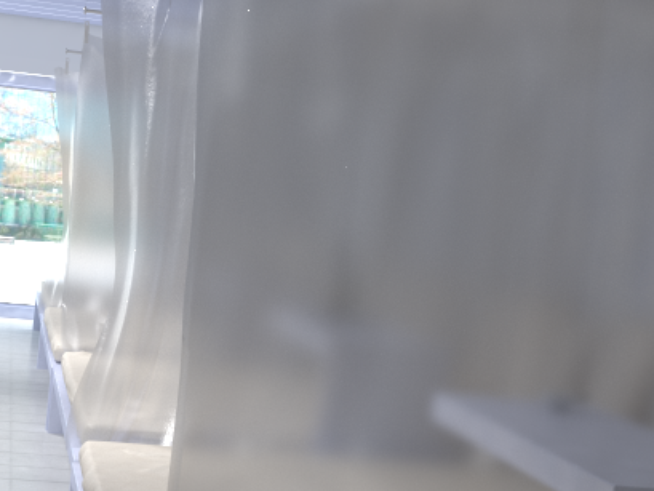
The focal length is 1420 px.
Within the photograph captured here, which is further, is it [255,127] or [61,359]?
[61,359]

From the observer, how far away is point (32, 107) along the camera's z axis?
13.1 metres

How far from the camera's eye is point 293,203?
2279 mm

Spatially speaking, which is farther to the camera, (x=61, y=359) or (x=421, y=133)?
(x=61, y=359)

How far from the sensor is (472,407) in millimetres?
2360

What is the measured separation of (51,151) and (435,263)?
1122 centimetres

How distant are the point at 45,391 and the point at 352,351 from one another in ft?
18.9

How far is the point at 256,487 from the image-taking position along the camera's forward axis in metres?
2.32

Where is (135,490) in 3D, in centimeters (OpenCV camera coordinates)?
(-50, 63, 364)

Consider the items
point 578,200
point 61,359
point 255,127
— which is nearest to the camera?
point 255,127

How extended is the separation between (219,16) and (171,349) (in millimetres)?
2394

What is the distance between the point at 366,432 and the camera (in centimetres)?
232

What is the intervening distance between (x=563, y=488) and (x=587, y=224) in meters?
0.45

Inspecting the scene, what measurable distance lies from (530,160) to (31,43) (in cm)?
951

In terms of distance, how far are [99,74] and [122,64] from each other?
2166mm

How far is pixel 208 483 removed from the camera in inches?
90.3

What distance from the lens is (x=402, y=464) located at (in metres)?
2.32

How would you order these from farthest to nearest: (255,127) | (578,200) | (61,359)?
(61,359) > (578,200) > (255,127)

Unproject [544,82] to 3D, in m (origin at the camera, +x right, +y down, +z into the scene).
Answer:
(0.36, -0.27, 2.37)

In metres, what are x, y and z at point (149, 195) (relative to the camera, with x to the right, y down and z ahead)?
(-0.55, -0.15, 4.40)

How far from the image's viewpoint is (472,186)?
236cm

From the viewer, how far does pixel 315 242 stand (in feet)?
7.54
